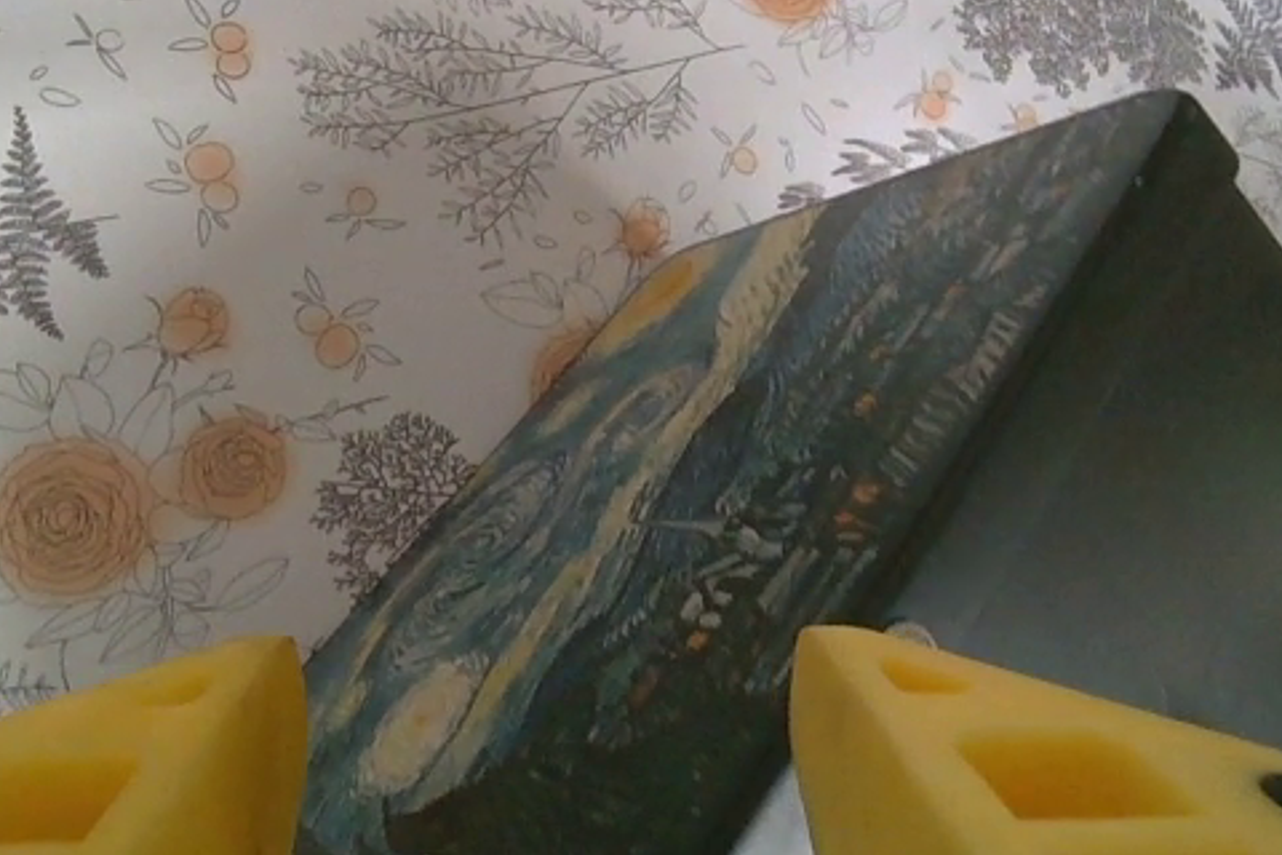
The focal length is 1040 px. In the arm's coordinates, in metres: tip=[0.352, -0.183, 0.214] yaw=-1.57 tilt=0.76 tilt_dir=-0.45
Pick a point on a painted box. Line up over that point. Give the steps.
Painted box: pixel (815, 455)
Spot straight below the gripper: (260, 584)
Offset right in the image ≈ 0.064 m
Offset up in the image ≈ 0.023 m
Image right, in the arm's axes = (cos(yaw), sin(yaw)) = (cos(-1.57), sin(-1.57)) = (0.001, -1.000)
Image up, in the arm's axes = (-sin(yaw), cos(yaw)) = (1.000, 0.001)
Move = offset right × image right + offset up × image up = 0.064 × (0.001, -1.000) + 0.023 × (1.000, 0.001) = (0.023, -0.064) m
Goal = tip + move = (0.352, -0.183) + (0.023, -0.064) = (0.375, -0.247) m
Length of the move = √(0.023² + (-0.064)²) = 0.068 m
Already lined up (within 0.02 m)? 0.068 ≥ 0.02, so no
